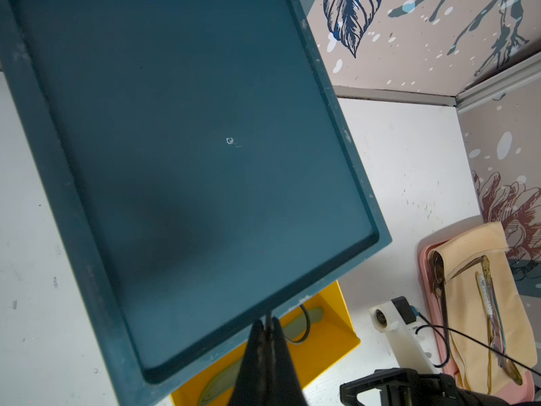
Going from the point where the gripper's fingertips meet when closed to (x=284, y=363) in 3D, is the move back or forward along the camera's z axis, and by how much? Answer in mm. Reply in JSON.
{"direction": "back", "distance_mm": 27}

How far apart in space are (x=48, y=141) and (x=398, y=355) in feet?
1.255

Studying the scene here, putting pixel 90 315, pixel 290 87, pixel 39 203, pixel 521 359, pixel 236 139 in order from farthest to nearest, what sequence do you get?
1. pixel 521 359
2. pixel 39 203
3. pixel 290 87
4. pixel 236 139
5. pixel 90 315

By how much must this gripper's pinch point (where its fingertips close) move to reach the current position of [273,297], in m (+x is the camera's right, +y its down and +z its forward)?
(0.004, 0.004, 0.040)

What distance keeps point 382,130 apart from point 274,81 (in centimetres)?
43.9

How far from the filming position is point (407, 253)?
19.29 inches

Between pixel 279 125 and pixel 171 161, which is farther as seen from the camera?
pixel 279 125

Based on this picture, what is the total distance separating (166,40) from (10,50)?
0.233ft

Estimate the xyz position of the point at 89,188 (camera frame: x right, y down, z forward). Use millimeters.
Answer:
(-88, -7, 108)

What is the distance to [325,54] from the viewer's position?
433 mm

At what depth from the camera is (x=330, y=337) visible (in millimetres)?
266

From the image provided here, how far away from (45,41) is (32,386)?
0.339 meters

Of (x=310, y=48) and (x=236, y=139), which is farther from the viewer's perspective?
(x=310, y=48)

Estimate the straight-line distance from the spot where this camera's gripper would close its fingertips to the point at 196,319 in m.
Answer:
0.044

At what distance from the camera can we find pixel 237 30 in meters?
0.151

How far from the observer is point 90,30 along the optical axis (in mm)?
116

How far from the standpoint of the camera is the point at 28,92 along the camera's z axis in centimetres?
10.2

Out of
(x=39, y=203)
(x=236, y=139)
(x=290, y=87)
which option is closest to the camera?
(x=236, y=139)

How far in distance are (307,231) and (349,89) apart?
1.553ft

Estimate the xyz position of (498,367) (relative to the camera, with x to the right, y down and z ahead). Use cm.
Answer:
(50.5, 34.1, 52.7)

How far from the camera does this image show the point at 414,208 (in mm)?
515

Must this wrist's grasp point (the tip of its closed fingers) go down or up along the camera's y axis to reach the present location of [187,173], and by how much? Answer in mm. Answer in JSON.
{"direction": "up", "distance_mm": 65}

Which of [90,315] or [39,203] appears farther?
[39,203]

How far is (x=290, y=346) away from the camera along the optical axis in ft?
0.878

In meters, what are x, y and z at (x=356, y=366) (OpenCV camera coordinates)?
(0.149, 0.265, 0.404)

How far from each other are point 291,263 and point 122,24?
0.162 meters

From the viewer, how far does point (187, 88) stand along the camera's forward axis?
0.133 meters
